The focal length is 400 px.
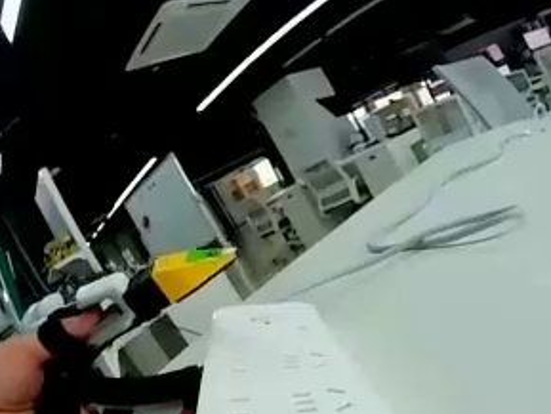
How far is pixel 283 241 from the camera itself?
4.97 metres

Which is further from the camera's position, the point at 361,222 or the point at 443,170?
the point at 443,170

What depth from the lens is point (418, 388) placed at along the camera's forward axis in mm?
164

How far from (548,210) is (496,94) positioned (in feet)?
3.99

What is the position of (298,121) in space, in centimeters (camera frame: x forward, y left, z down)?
(625.9, -33.4, -136.9)

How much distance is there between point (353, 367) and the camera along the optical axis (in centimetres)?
16.3

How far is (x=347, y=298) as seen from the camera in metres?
0.34

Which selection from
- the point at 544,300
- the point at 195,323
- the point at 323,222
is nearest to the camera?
the point at 544,300

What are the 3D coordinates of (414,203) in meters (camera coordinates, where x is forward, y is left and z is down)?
(0.563, -0.201, -0.011)

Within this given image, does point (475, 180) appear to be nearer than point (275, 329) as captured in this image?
No

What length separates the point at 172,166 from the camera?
233.9cm

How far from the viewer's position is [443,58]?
3.71m

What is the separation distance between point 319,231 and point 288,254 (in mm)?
815

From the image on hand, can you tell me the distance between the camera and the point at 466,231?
327 mm

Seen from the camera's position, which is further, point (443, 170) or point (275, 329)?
point (443, 170)

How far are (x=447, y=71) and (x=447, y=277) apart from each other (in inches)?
46.31

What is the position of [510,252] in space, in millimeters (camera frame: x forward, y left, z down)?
(250, -166, 25)

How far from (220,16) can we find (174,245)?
203.3cm

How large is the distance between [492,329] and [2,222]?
3.222 ft

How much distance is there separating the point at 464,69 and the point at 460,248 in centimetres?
123.6

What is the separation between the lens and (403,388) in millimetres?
170

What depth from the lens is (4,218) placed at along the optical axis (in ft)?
2.62

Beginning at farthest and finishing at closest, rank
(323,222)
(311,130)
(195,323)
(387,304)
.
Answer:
(311,130), (323,222), (195,323), (387,304)
